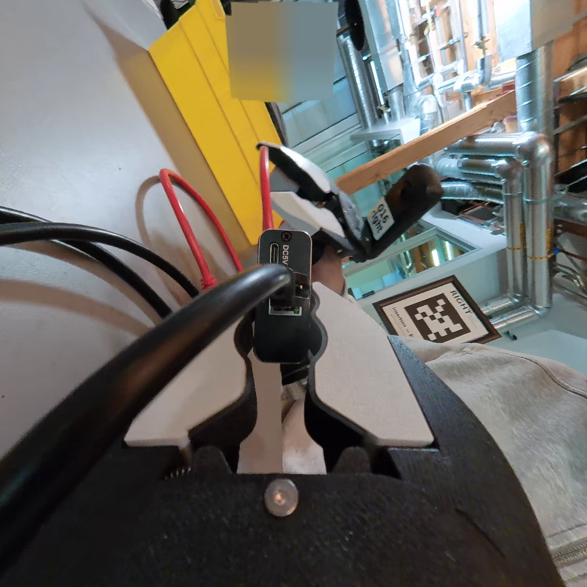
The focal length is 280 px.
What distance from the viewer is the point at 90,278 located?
120 millimetres

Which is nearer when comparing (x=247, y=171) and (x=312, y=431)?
(x=312, y=431)

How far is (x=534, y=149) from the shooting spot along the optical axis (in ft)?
6.96

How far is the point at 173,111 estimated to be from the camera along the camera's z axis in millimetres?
352

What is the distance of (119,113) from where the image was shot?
0.21 meters

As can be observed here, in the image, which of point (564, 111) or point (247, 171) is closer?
point (247, 171)

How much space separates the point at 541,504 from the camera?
23.2cm

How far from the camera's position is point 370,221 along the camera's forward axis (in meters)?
0.34

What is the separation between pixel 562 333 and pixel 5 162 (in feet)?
11.90

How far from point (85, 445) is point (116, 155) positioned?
20.3 centimetres

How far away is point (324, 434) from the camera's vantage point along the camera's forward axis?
0.07 meters

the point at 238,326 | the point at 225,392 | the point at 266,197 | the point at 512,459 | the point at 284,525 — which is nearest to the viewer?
the point at 284,525

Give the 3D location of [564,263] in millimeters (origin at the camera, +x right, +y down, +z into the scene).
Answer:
(2696, -294, 2926)

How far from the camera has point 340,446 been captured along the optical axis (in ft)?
0.23

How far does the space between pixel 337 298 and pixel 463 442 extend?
6.3cm

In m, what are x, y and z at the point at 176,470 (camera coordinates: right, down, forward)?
(-0.026, 0.039, 0.060)

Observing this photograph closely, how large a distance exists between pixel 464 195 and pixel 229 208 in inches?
150.49
